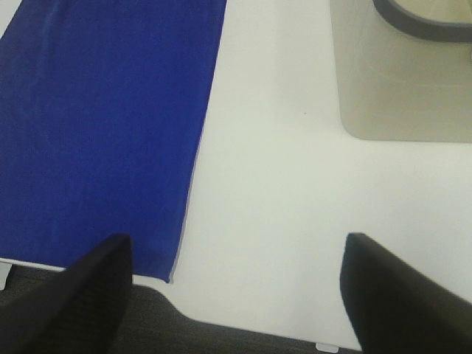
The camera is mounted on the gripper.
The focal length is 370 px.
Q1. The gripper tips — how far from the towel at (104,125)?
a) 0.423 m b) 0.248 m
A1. a) 0.423 m

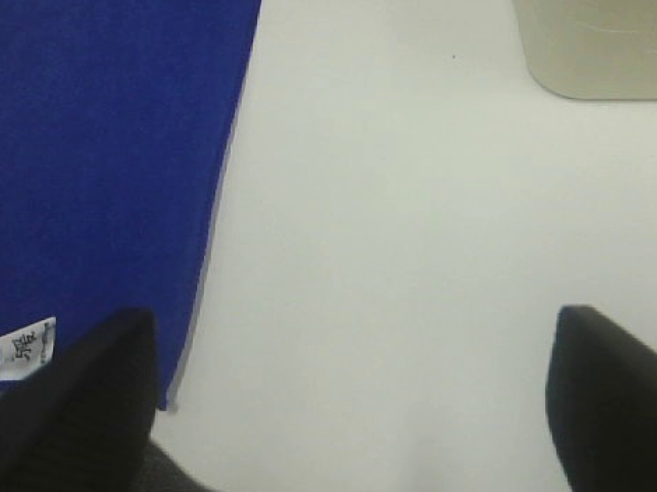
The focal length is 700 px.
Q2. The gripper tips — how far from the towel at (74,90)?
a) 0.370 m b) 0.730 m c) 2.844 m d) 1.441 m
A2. a) 0.370 m

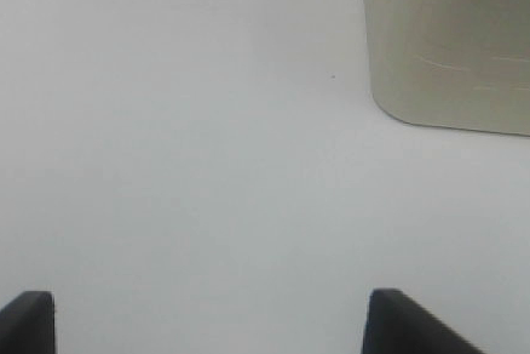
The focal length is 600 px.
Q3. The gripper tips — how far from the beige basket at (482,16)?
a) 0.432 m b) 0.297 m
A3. b) 0.297 m

